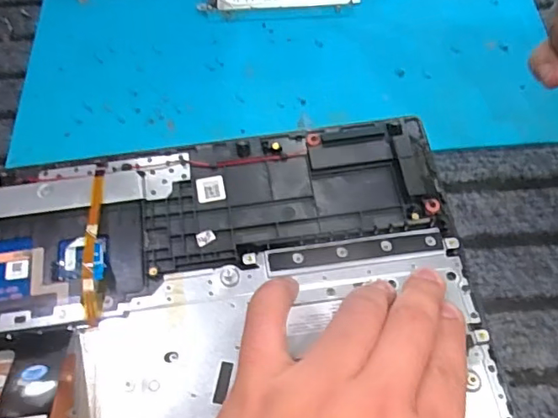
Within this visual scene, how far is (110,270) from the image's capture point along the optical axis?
0.933 feet

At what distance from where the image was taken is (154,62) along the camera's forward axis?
358 millimetres

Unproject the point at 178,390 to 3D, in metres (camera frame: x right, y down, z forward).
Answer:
(-0.049, 0.088, 0.258)

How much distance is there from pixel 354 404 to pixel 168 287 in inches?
4.98

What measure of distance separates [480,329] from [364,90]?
0.527 feet

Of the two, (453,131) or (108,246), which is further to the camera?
(453,131)

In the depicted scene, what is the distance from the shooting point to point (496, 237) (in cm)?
29.7

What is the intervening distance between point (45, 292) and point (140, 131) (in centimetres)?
11.1

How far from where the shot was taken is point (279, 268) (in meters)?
0.287

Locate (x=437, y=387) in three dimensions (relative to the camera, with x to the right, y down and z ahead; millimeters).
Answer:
(63, 72, 218)

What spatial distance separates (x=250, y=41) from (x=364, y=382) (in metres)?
0.249

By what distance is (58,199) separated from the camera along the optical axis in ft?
0.995

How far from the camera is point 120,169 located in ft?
1.029

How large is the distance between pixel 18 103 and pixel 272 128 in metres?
0.171

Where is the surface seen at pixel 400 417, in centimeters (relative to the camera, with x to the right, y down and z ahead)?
(4.3, 7.4, 19.3)

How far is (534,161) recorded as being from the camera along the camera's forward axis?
319 mm

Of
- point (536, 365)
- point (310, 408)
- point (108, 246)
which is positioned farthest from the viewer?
point (108, 246)

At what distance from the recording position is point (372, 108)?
33.6 centimetres

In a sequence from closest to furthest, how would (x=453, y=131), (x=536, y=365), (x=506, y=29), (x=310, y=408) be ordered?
(x=310, y=408) < (x=536, y=365) < (x=453, y=131) < (x=506, y=29)

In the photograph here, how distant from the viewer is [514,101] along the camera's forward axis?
13.25 inches

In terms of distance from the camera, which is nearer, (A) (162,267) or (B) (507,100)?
(A) (162,267)

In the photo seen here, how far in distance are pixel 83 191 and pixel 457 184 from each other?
0.216 metres

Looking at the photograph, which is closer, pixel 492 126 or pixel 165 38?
pixel 492 126
